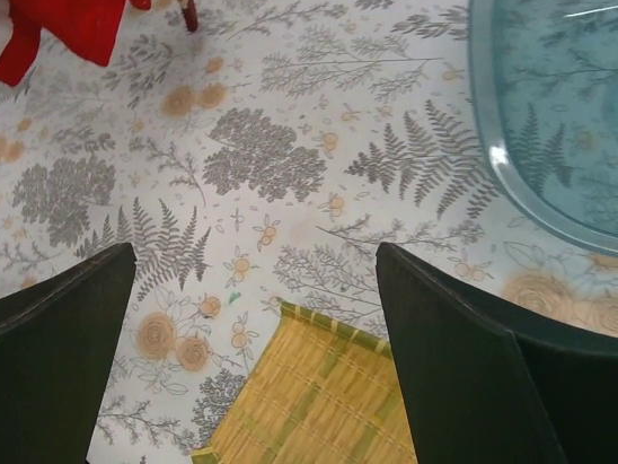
To tow the translucent teal tray at (544, 0) closer to the centre of the photo, which side of it should the rope be tied to, left or right?

left

Measuring sideways from the translucent teal tray at (544, 0), which edge of the frame, right or left, could a ruler reach only in the longest distance?

left

